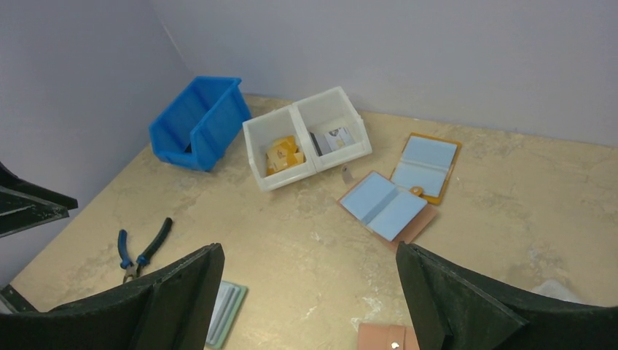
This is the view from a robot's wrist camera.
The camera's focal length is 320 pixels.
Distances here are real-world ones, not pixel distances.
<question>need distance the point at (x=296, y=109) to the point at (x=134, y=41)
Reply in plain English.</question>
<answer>It's about 51.7cm.</answer>
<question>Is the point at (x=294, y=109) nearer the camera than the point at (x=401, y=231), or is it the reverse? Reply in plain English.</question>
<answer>The point at (x=401, y=231) is in front.</answer>
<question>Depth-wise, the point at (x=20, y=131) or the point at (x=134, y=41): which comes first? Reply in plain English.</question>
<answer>Closer: the point at (x=20, y=131)</answer>
